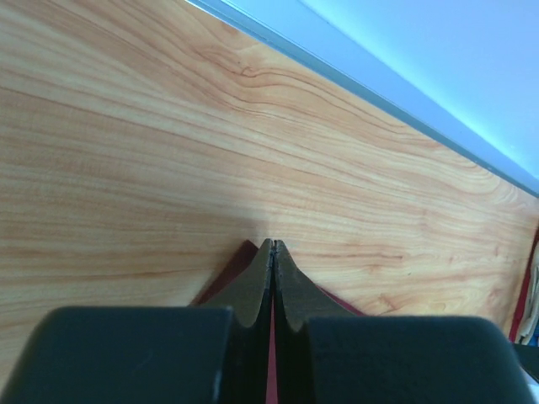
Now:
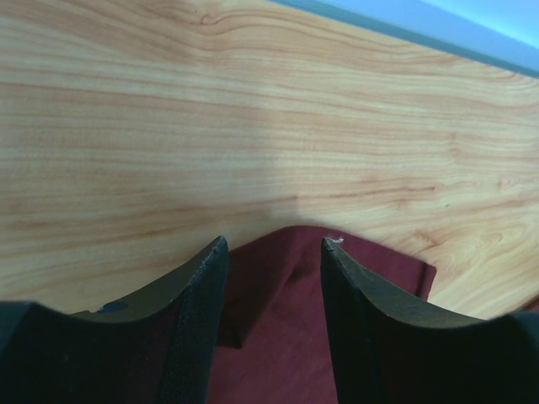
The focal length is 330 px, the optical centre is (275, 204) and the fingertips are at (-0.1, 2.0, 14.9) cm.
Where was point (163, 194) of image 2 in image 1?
[169, 236]
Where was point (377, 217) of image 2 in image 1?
[352, 279]
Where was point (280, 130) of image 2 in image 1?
[288, 187]
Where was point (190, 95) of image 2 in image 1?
[216, 140]
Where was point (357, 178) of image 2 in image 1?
[343, 241]
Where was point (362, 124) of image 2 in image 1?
[356, 191]
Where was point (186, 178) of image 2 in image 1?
[194, 221]
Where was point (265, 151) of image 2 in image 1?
[272, 205]
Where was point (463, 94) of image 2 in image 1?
[438, 176]
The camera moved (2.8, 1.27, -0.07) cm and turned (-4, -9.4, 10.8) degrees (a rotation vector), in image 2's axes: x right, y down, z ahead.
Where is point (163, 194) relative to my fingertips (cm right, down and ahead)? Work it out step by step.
In image 1: (169, 236)
Lens distortion: small
Corrected for the turn = (169, 236) rotated by (4, 9.4, -10.8) degrees = (232, 226)
Shift in x = 232 - 163 = 69 px
Pixels from centre = 232 - 275 = -43 px
Depth = (focal length * move right - pixels from centre * move ahead) / shift = (330 * 2.8 - (-43) * (-0.07)) / 69 = (924 - 3.01) / 69 = 920.99 / 69 = 13.3 cm
Right of the camera = (x - centre x) * depth / focal length = (163 - 275) * 13.3 / 330 = -4.5 cm
Down from the camera = (y - centre y) * depth / focal length = (194 - 204) * 13.3 / 330 = -0.4 cm
From the fingertips = (right, down, depth) - fingertips = (-4.5, -0.4, 13.3) - (-0.1, 2.0, 14.9) = (-4.4, -2.4, -1.6) cm
Would the fingertips close on that exact spot? no
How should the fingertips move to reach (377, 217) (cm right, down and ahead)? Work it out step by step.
In image 1: (352, 279)
Lens distortion: small
Corrected for the turn = (352, 279) rotated by (4, 9.4, -10.8) degrees = (422, 237)
Shift in x = 422 - 377 = 45 px
Pixels from centre = 422 - 275 = 147 px
Depth = (focal length * move right - pixels from centre * move ahead) / shift = (330 * 2.8 - 147 * (-0.07)) / 45 = (924 - (-10.29)) / 45 = 934.29 / 45 = 20.8 cm
Right of the camera = (x - centre x) * depth / focal length = (377 - 275) * 20.8 / 330 = 6.4 cm
Down from the camera = (y - centre y) * depth / focal length = (217 - 204) * 20.8 / 330 = 0.8 cm
From the fingertips = (right, down, depth) - fingertips = (6.4, 0.8, 20.8) - (-0.1, 2.0, 14.9) = (6.5, -1.2, 5.9) cm
Would the fingertips close on that exact spot? no
